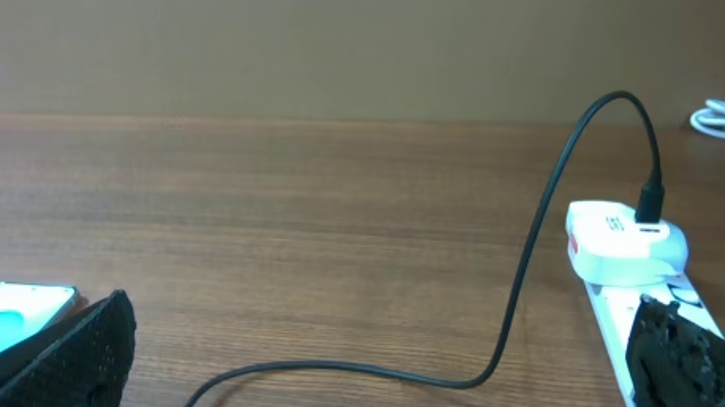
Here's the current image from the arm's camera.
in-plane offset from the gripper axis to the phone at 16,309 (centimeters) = left 24.9, then down 17.8
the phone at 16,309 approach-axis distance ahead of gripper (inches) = 7.5
